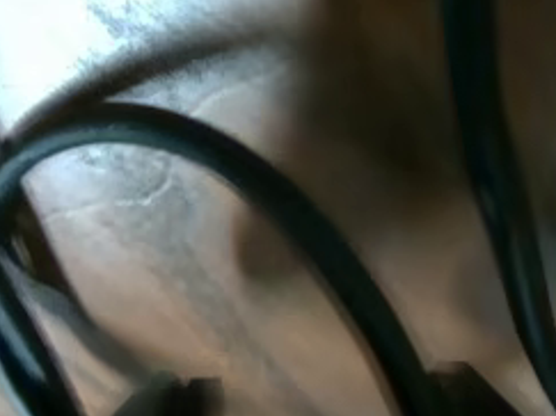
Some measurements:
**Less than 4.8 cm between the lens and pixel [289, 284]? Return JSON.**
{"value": false}

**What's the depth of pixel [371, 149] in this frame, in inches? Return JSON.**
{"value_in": 3.4}

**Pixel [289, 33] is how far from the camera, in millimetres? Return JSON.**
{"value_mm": 78}

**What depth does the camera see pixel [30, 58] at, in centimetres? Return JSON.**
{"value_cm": 8.5}

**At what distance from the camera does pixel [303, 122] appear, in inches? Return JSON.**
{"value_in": 3.4}

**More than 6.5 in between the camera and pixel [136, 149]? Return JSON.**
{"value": false}

